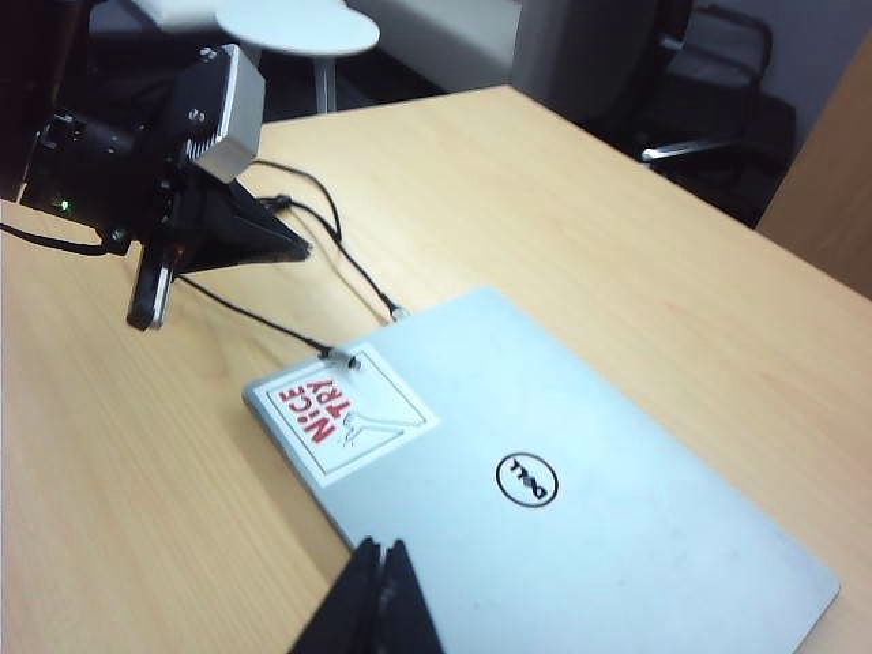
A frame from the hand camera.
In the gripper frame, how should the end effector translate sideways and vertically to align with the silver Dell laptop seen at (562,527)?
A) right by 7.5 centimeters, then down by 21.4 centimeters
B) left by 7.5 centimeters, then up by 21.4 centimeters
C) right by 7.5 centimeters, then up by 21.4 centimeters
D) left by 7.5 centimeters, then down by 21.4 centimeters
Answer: A
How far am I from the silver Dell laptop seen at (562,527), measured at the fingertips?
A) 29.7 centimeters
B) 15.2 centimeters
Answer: A
